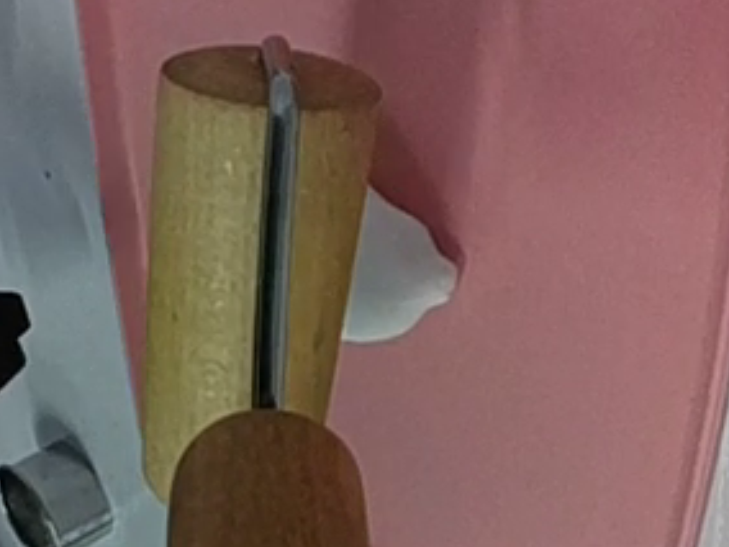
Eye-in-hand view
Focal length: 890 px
Q: From this vantage point, how far off is the spot at pixel column 514, row 217, in millimeters? A rough figure will do.
A: approx. 216 millimetres
Q: How far away from the viewer does the spot at pixel column 604, row 255 sit, in millimeters? A rough figure will do.
A: approx. 203 millimetres
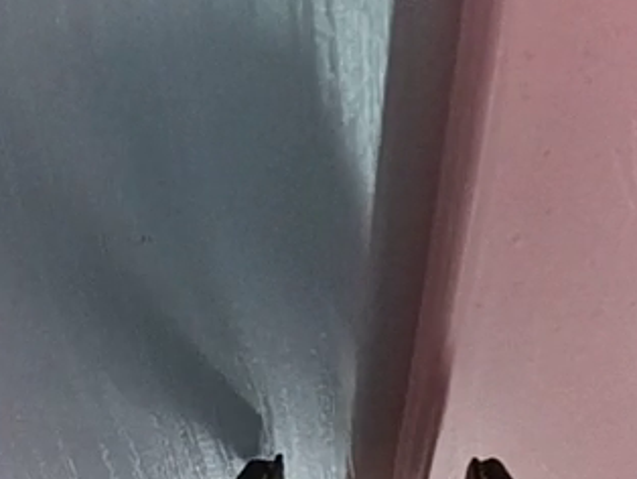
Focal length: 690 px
Q: From this vantage point, how far off is the spot at pixel column 138, row 23, in millimeters? A rough figure will do.
A: approx. 66 millimetres
Q: How far away from the viewer does the spot at pixel column 313, row 279 sit, in millimeters? A rough figure will do.
A: approx. 89 millimetres
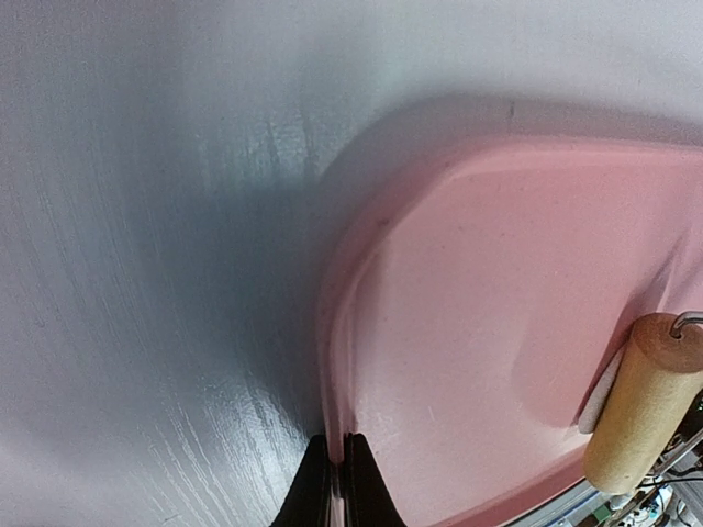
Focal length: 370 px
Q: From this vantage point, how far off is the spot at pixel column 287, row 379, in millimeters? A rough figure will do.
A: approx. 82 millimetres
Q: How far away from the viewer does the spot at pixel column 599, row 145 sit, in millimeters? A rough figure will do.
A: approx. 84 millimetres
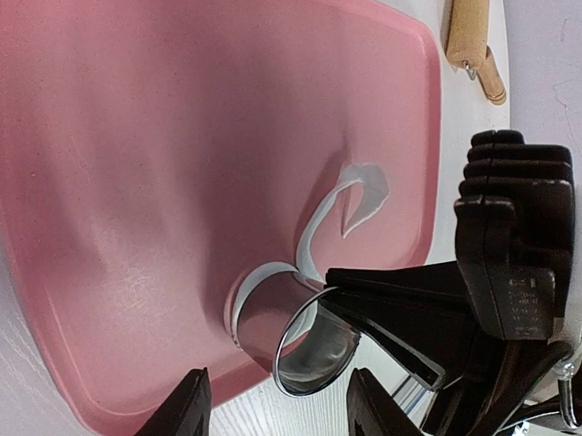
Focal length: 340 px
Q: From this vantage point, how far off is the spot at pixel column 140, row 119, in millimeters? A rough figure will do.
A: approx. 120 millimetres
Q: How far away from the viewer does the spot at pixel column 9, row 329 sit, in millimeters? A rough figure will do.
A: approx. 97 millimetres
